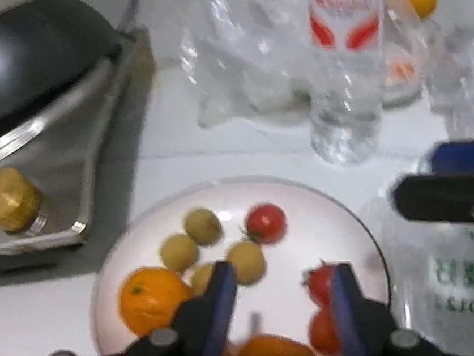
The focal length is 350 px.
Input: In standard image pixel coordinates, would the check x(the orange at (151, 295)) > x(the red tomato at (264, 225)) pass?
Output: No
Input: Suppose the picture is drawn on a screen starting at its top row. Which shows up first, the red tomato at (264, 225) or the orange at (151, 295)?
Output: The red tomato
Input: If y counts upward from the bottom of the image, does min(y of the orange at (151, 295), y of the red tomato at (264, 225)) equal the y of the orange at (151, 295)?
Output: Yes
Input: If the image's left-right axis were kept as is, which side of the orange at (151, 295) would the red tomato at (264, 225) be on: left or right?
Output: Right
